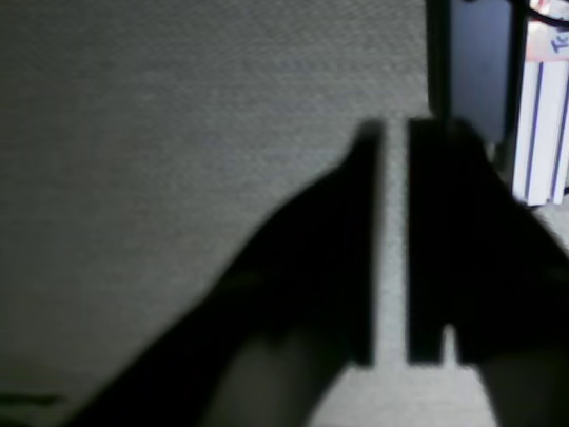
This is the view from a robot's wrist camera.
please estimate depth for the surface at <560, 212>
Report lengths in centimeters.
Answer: It's 71.3 centimeters away.
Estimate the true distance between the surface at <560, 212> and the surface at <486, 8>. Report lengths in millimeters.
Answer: Looks like 342 millimeters.
